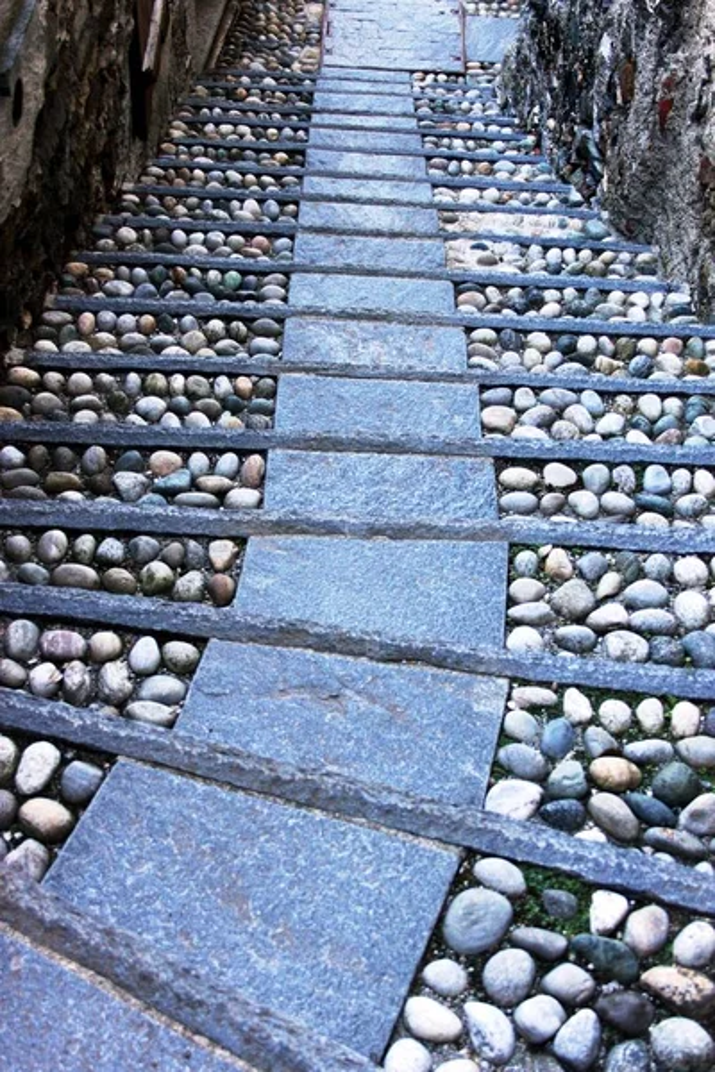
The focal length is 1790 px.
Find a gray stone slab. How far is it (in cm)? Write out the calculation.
Location: (260, 897)
Opposite edges: (77, 826), (420, 954)
Apparent size = sqrt((420 - 77)^2 + (954 - 826)^2) = 366 px
Actual size ≈ 45.0 cm
Distance = focal length * actual size / apparent size = 1790 * 45.0 / 366 = 220.1 cm
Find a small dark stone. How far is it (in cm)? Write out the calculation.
Location: (606, 956)
Opposite edges: (572, 938), (639, 974)
Apparent size = sqrt((639 - 572)^2 + (974 - 938)^2) = 76 px
Actual size ≈ 9.0 cm
Distance = focal length * actual size / apparent size = 1790 * 9.0 / 76 = 212.0 cm
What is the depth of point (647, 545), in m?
2.890
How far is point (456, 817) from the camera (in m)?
2.301
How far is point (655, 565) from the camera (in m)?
2.841
